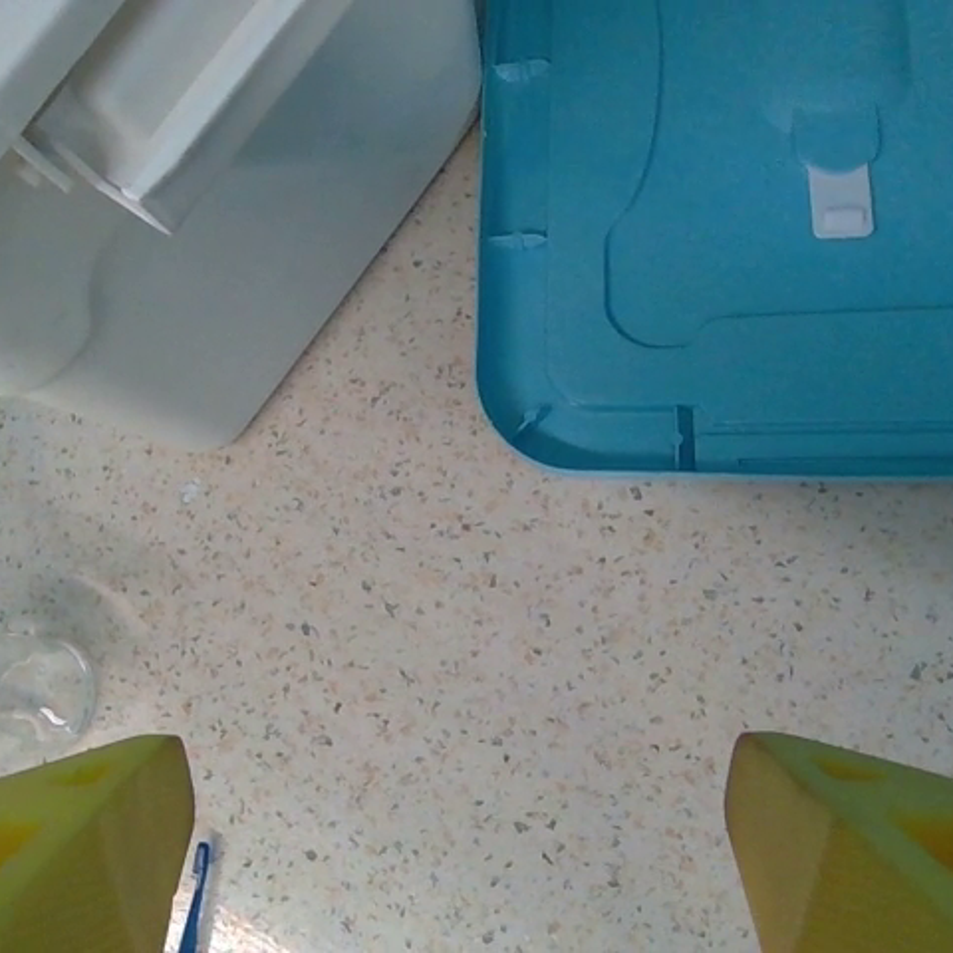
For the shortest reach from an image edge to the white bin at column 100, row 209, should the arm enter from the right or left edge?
left

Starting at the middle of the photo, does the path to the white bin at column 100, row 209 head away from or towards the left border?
towards

